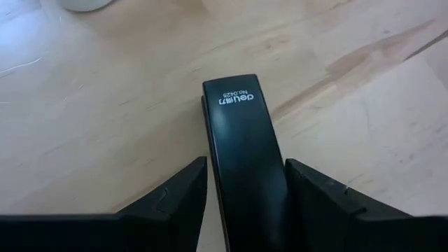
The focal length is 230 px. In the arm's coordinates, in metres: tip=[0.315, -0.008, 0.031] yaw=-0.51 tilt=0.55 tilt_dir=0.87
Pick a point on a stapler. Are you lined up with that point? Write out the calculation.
Stapler: pixel (241, 140)
Spot straight below the gripper: (246, 167)
Error right in the image: about -0.004 m
Error up in the image: about 0.011 m
Image right, in the arm's axes = (cos(yaw), sin(yaw)) = (cos(-0.51), sin(-0.51)) = (0.873, -0.488)
Image up, in the arm's axes = (-sin(yaw), cos(yaw)) = (0.488, 0.873)
Move = error right * image right + error up * image up = -0.004 * (0.873, -0.488) + 0.011 * (0.488, 0.873) = (0.002, 0.012) m
Goal = tip + move = (0.315, -0.008) + (0.002, 0.012) = (0.317, 0.004) m
Distance to move = sqrt(0.002^2 + 0.012^2) = 0.012 m
Lined up (within 0.02 m)? 0.012 < 0.02, so yes
